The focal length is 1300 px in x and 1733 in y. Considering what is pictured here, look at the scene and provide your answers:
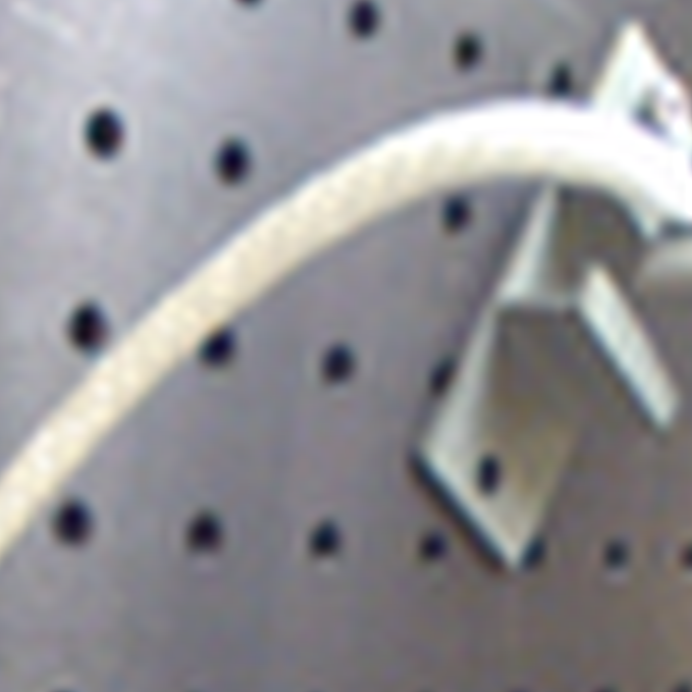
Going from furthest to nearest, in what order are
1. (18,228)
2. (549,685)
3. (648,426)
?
(549,685) > (648,426) > (18,228)

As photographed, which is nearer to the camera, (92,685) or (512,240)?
(92,685)

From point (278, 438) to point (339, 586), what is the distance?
0.025 meters

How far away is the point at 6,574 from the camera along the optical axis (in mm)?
206

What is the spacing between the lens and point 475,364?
0.823 ft

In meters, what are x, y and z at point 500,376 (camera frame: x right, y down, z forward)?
(0.030, 0.005, 0.254)

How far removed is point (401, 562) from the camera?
9.72 inches

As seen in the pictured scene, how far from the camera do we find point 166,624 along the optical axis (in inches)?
8.70

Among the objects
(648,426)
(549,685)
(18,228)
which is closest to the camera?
(18,228)

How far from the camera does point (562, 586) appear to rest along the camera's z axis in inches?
10.59

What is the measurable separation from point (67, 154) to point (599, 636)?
139 mm

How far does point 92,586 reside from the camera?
0.214m

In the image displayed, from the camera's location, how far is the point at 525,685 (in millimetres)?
264

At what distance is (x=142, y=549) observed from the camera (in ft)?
0.716

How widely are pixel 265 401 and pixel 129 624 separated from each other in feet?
0.126

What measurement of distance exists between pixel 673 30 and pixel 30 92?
5.88 inches

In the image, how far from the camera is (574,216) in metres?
0.263

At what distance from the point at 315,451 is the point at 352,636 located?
0.091 ft

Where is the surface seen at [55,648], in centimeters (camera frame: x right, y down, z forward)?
(-4.8, 3.8, 21.0)

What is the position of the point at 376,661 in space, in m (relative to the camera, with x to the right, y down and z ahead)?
(0.006, 0.045, 0.244)

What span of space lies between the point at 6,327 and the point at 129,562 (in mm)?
37

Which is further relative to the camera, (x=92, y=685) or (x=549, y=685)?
(x=549, y=685)

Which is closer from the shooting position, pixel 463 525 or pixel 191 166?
pixel 191 166
